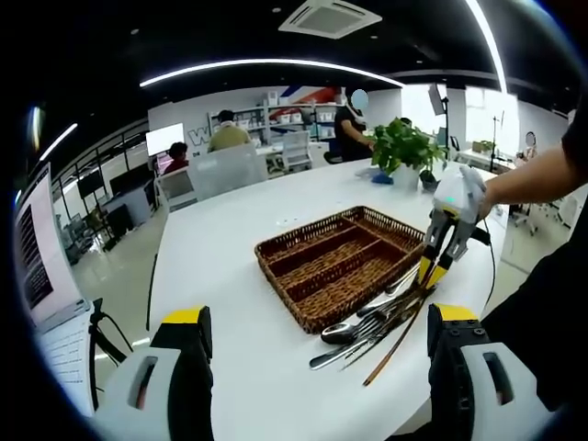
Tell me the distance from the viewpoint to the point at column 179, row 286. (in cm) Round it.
Roughly 38 centimetres.

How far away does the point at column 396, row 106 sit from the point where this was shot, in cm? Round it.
It's 431 centimetres away.

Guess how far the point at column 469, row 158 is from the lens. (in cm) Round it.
About 220 centimetres from the camera.

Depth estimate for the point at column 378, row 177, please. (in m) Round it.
Maybe 0.94 metres.

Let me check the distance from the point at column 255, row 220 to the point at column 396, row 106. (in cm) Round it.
I get 556 centimetres.

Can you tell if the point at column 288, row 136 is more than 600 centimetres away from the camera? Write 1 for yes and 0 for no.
0

